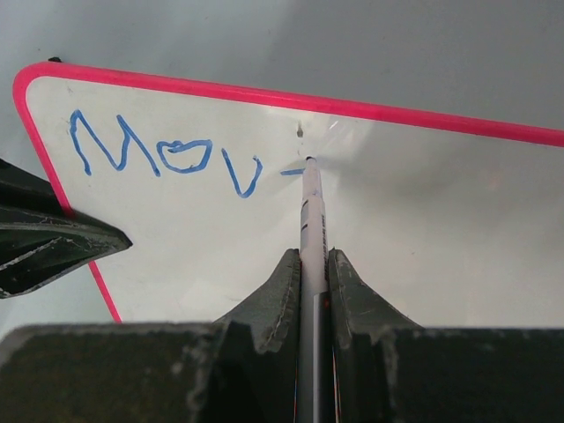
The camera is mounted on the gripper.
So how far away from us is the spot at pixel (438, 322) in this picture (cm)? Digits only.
23.8
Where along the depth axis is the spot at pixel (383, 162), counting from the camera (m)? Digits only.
0.173
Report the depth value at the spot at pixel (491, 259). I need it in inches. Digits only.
7.7
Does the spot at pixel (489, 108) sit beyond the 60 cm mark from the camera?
No
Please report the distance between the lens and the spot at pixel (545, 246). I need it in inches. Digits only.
7.1
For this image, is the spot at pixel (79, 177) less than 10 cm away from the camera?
No
